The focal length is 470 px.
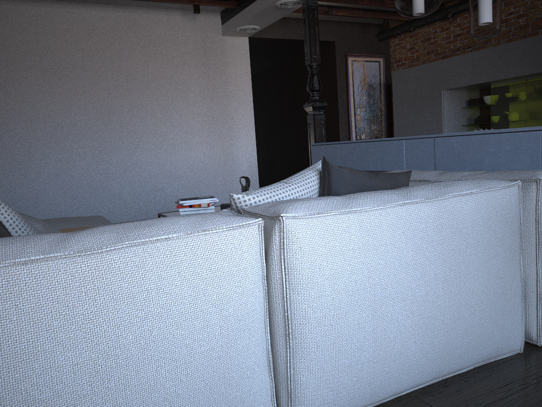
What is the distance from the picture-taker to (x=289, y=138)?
9.04 metres

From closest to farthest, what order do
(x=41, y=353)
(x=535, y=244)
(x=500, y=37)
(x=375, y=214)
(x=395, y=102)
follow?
(x=41, y=353) < (x=375, y=214) < (x=535, y=244) < (x=500, y=37) < (x=395, y=102)

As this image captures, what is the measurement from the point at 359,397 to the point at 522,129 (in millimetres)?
2102

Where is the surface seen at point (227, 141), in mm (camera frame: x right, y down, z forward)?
(-623, -923, 6697)

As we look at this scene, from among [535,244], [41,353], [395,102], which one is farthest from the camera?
[395,102]

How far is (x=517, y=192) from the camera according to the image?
171 centimetres

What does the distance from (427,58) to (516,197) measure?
20.1ft

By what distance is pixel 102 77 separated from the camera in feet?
19.3

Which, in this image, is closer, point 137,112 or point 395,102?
point 137,112

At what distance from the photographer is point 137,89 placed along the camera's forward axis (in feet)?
19.9

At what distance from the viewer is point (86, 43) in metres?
5.75

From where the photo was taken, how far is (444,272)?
1.49 metres

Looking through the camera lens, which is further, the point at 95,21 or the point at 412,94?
the point at 412,94

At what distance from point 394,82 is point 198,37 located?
2.89 metres

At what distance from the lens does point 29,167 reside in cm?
558

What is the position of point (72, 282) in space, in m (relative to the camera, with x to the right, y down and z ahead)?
(-0.43, 0.16, 1.02)

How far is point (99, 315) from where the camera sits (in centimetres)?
103

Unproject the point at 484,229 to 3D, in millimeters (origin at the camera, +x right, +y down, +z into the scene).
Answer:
(726, 79, 1600)

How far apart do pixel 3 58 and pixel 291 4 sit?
3335 millimetres

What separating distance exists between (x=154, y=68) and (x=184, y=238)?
5.50 meters

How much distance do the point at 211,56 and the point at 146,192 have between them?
207 cm

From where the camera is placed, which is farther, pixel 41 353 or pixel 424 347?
pixel 424 347

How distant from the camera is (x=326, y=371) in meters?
1.33
